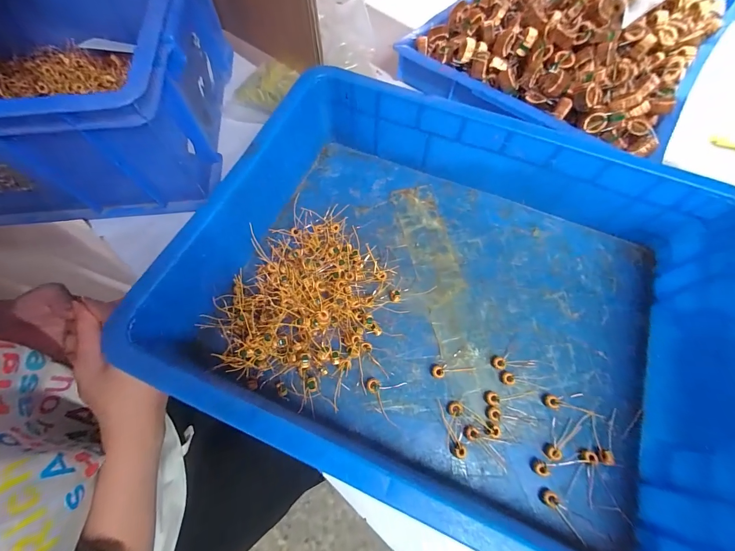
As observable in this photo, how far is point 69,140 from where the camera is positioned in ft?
0.843

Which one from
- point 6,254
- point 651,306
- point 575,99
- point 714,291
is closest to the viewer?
point 714,291

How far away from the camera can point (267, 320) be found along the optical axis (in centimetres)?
28.2

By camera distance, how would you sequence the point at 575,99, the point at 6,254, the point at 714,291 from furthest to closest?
1. the point at 6,254
2. the point at 575,99
3. the point at 714,291

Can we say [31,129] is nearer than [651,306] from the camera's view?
Yes

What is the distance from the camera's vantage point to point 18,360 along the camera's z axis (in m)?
0.254

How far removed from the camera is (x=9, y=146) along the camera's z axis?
259mm

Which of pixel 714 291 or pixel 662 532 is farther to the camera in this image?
pixel 714 291

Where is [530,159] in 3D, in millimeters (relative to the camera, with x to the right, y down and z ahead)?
(162, -115, 307)

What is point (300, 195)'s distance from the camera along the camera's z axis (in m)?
0.361

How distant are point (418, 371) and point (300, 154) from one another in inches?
10.60

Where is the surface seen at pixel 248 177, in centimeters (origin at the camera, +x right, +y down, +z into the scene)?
(-10.6, -8.7, 27.7)

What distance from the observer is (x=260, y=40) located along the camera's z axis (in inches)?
15.37

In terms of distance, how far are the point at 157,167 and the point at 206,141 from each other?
7.8 cm

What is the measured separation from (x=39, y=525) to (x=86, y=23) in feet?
1.768

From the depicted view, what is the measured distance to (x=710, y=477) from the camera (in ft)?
0.686

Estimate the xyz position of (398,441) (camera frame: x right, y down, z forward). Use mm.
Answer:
(26, 139, 258)

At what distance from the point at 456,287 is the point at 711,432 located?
20.6cm

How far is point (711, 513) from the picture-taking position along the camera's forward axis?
200 mm

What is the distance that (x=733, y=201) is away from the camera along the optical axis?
25.8 cm

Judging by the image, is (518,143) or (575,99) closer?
(518,143)

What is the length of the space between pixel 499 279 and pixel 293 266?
0.211 meters

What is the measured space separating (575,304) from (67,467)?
447 mm
